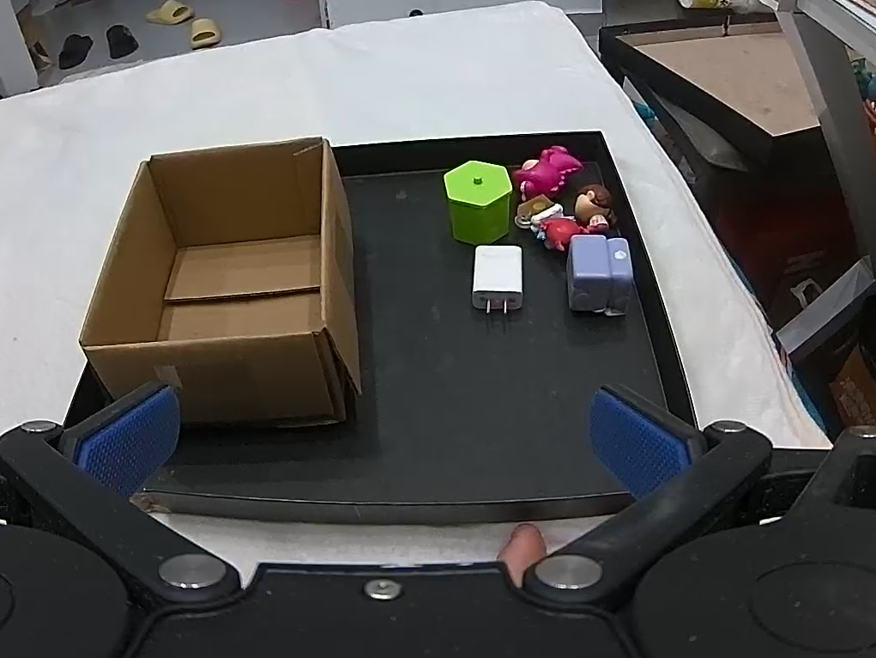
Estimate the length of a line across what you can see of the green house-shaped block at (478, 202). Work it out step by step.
True size ≈ 5.0 cm
Edges: (449, 207), (511, 198)
Apparent size = √((511 - 449)² + (207 - 198)²) = 63 px
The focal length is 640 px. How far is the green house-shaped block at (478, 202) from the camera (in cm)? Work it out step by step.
Distance = focal length · true size / apparent size = 640 · 5.0 / 63 = 50.8 cm
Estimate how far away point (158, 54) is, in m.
2.169
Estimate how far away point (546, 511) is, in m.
0.338
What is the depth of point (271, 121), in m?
0.745
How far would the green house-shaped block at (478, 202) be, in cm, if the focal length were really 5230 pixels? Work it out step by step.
Distance = focal length · true size / apparent size = 5230 · 5.0 / 63 = 415.1 cm
